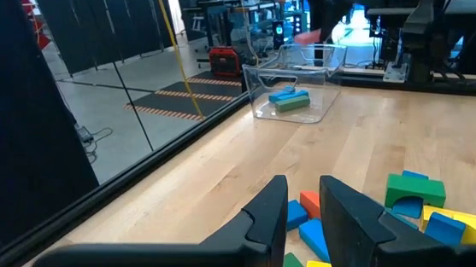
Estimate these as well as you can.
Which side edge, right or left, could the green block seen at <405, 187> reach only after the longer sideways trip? left
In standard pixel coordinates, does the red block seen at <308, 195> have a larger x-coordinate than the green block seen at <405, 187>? no
